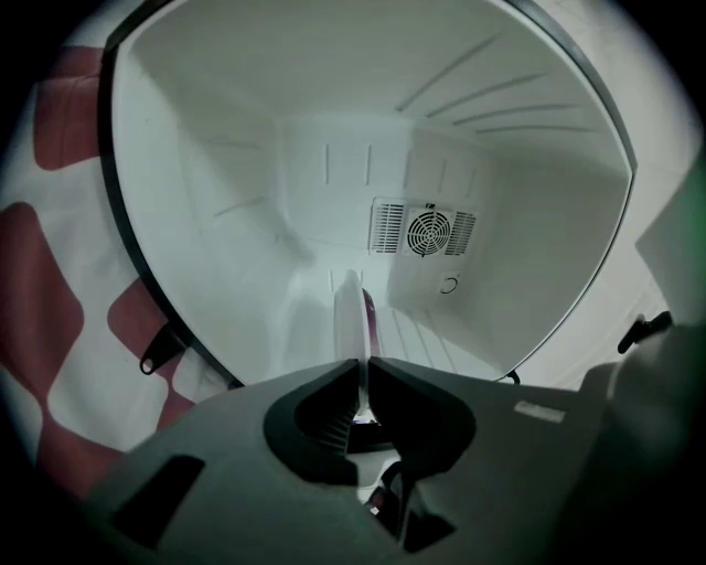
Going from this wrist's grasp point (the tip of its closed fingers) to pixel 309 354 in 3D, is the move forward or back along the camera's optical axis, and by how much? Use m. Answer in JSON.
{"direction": "forward", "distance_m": 0.169}

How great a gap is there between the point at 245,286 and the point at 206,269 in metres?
0.063

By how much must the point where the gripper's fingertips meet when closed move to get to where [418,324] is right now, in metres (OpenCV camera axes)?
(0.129, 0.042, 0.235)

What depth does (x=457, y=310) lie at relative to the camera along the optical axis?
0.374 metres

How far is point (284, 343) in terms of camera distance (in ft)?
0.868

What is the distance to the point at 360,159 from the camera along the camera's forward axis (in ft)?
0.701

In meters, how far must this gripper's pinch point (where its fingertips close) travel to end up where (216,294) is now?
0.140

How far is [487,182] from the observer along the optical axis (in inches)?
9.07

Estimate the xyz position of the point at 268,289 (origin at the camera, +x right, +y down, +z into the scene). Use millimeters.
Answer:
(-129, 12, 229)

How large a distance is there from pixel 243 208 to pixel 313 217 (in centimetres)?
12.7

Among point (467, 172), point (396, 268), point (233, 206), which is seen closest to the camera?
point (233, 206)

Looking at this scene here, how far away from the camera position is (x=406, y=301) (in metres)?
0.390

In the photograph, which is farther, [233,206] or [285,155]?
[285,155]

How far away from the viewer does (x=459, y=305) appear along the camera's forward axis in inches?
14.67

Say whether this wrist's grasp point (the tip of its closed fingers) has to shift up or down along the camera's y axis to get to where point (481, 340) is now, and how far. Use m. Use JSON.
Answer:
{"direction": "down", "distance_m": 0.073}

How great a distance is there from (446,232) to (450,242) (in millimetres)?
29

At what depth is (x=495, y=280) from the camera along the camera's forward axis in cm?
26.9

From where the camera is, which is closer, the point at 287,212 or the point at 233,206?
the point at 233,206

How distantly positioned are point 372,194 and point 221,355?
0.288 m

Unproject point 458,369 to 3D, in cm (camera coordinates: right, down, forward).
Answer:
(19.1, 16.4, 26.0)

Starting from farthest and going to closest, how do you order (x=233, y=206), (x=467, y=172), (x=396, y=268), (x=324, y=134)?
1. (x=396, y=268)
2. (x=467, y=172)
3. (x=324, y=134)
4. (x=233, y=206)

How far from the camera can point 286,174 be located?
0.218 m

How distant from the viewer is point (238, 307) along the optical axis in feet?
0.517

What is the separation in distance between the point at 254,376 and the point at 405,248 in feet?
1.048

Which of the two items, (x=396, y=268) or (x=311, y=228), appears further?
(x=396, y=268)

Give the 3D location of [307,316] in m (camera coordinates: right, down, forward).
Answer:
(-0.107, 0.077, 0.353)

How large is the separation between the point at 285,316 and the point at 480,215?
1.384 ft
